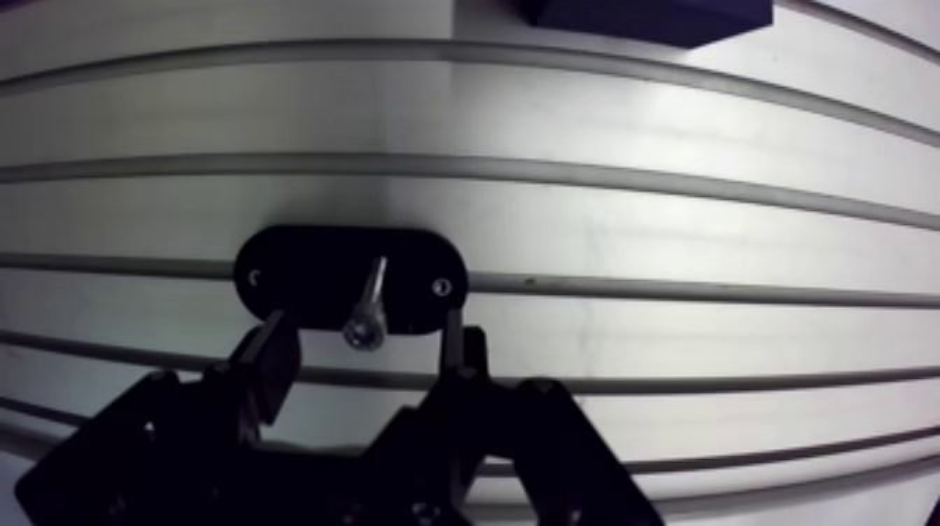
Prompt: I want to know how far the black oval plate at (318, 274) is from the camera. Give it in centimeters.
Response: 22.2

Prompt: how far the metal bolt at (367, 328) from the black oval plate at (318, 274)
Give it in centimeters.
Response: 5.1

